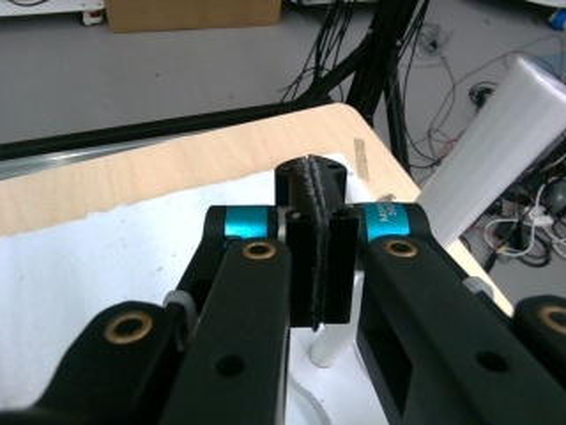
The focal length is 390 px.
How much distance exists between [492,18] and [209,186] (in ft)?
7.83

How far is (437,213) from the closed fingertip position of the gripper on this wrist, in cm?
4.7

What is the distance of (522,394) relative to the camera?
4.4cm

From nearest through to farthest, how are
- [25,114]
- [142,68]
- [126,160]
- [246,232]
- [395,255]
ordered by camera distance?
1. [395,255]
2. [246,232]
3. [126,160]
4. [25,114]
5. [142,68]

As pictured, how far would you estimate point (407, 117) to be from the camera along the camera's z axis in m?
1.55

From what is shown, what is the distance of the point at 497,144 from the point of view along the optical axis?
0.10 meters

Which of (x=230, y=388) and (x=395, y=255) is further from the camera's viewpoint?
(x=395, y=255)

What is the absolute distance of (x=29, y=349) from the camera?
10.75 inches

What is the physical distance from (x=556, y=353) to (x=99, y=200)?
38.8 centimetres

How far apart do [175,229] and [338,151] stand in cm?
21.3

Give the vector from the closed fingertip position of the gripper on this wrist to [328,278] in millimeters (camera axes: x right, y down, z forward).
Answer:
(4, 10, -18)

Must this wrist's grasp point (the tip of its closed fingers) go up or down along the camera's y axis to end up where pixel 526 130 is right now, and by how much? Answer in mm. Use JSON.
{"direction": "up", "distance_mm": 26}

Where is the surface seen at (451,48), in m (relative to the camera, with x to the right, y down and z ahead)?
(0.833, -0.808, 1.901)

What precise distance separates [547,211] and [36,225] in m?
1.48

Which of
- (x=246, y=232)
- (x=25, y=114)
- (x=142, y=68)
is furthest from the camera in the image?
(x=142, y=68)

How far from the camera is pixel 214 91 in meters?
1.45

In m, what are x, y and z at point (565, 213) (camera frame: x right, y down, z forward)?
(0.952, 0.003, 1.307)

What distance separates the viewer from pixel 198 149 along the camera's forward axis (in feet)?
1.41

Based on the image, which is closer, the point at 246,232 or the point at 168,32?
the point at 246,232

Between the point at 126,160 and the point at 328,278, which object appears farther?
the point at 126,160

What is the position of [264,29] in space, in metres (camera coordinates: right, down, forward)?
(-0.085, -0.839, 1.754)

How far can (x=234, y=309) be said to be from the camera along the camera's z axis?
60mm

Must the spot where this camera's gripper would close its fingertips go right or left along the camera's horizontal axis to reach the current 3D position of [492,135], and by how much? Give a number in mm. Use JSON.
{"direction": "right", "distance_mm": 48}

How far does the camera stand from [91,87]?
4.484ft

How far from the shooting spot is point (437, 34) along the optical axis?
191.9 cm

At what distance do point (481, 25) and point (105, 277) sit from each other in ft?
7.84

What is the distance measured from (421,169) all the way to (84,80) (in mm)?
1270
